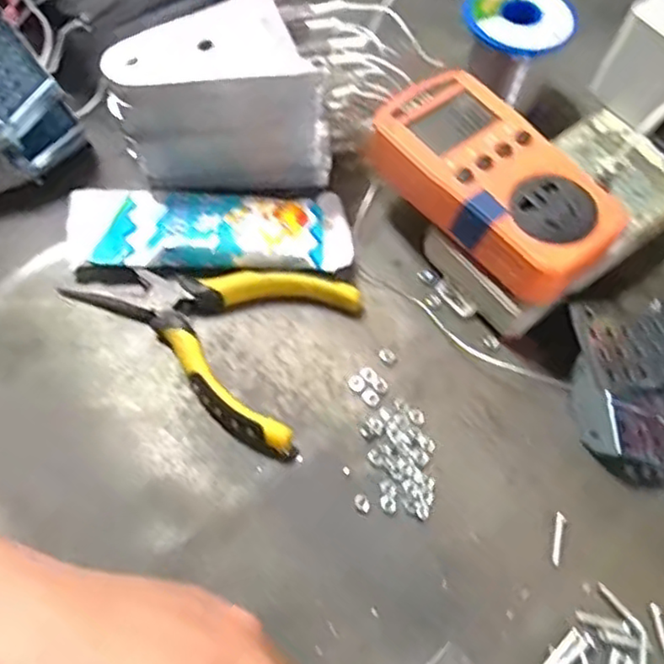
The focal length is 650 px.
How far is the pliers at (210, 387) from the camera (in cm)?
33.4
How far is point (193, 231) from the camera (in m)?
0.352
